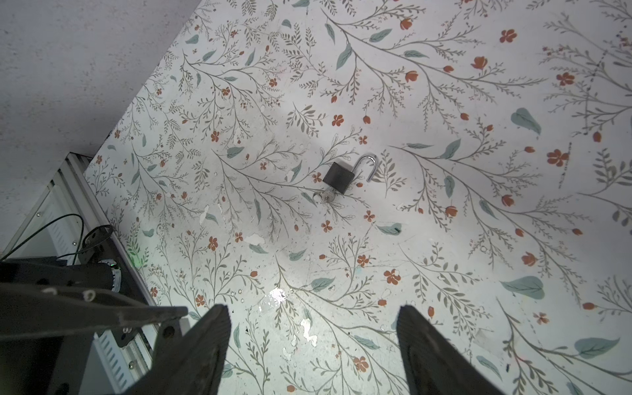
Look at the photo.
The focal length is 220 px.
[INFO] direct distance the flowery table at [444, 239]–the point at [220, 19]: 0.504 metres
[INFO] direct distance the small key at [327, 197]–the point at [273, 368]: 0.210 metres
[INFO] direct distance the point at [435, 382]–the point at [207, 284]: 0.329 metres
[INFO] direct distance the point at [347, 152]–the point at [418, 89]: 0.114 metres
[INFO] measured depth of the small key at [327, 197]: 0.285 metres
